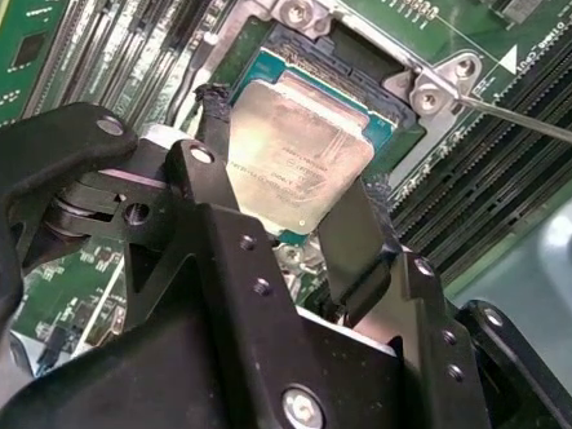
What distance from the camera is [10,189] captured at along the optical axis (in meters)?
0.07

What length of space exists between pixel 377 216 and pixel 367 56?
0.155 feet

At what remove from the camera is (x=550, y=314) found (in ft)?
0.55

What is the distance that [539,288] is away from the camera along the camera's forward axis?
0.18 meters

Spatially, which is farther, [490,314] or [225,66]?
[225,66]

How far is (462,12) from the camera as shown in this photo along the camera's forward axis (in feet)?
0.47

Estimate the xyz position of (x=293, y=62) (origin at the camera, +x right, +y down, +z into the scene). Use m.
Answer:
(0.002, -0.044, 0.147)

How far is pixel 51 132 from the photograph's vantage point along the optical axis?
0.295ft

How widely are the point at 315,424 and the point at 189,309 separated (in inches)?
0.99

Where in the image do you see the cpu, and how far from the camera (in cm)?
[298,158], 14.8 cm

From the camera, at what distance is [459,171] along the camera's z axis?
167 millimetres

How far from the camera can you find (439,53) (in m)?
0.15

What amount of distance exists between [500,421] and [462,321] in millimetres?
22

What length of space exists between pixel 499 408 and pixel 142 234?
0.08 metres

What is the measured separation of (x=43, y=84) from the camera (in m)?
0.15

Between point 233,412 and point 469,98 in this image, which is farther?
point 469,98

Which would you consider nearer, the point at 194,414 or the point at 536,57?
the point at 194,414

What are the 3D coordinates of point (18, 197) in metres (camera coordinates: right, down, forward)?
(-0.041, -0.003, 0.075)
